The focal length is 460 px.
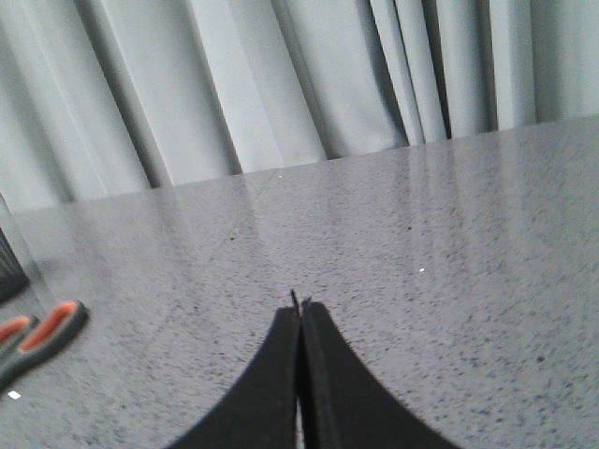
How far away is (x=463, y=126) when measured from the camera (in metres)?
0.606

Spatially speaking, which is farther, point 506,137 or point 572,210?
point 506,137

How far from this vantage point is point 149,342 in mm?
316

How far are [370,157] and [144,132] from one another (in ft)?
1.184

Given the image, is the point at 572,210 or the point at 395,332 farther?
the point at 572,210

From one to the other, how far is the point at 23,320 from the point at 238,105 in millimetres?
393

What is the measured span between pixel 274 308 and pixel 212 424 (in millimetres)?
254

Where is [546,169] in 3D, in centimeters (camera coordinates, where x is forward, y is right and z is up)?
(42.5, 22.4, 4.1)

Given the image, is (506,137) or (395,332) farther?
(506,137)

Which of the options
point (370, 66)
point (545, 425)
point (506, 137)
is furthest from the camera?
point (370, 66)

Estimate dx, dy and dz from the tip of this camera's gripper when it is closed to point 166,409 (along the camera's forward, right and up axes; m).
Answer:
(0.133, -0.075, -0.074)

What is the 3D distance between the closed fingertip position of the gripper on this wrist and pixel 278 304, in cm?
20.7

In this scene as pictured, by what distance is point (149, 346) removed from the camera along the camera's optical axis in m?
0.311

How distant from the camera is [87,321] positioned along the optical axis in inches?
14.49

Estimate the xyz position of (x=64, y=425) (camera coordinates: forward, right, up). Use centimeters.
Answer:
(26.0, -13.4, -11.8)

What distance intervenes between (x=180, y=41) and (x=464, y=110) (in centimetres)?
40.3

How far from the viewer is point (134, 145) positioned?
725 millimetres

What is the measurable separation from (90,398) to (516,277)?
26.7 centimetres

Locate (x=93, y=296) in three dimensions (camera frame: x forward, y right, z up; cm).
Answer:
(40.9, -18.6, -7.2)

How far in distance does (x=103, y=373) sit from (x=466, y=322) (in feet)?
0.741

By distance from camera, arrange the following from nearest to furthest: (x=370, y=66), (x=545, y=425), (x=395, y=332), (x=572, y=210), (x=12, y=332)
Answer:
(x=545, y=425), (x=395, y=332), (x=572, y=210), (x=12, y=332), (x=370, y=66)

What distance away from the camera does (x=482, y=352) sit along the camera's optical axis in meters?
0.233

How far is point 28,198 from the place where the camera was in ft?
2.565

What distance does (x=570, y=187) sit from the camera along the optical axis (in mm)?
380

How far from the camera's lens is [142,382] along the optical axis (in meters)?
0.278

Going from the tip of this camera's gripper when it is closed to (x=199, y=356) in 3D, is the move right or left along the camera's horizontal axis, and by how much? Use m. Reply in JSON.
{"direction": "left", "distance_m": 0.065}

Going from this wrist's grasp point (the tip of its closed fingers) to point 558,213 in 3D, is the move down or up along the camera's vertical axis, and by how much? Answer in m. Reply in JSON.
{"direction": "up", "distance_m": 0.033}
